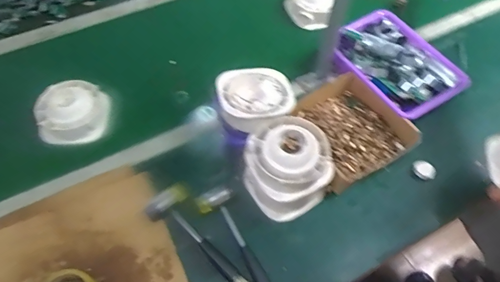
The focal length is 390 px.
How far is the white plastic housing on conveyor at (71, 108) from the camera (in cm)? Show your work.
Opposite edges: (33, 112), (110, 112)
True span: about 17.0 cm
Apparent span = 110 - 33 = 77 px
Depth = focal length * true span / apparent span = 390 * 17.0 / 77 = 86.1 cm
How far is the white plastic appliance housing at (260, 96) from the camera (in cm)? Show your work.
Opposite edges: (217, 99), (296, 99)
True span: about 15.2 cm
Apparent span = 296 - 217 = 79 px
Depth = focal length * true span / apparent span = 390 * 15.2 / 79 = 75.0 cm
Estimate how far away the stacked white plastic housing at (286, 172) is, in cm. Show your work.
Opposite edges: (287, 115), (287, 221)
True span: about 19.3 cm
Apparent span = 221 - 115 = 106 px
Depth = focal length * true span / apparent span = 390 * 19.3 / 106 = 71.0 cm
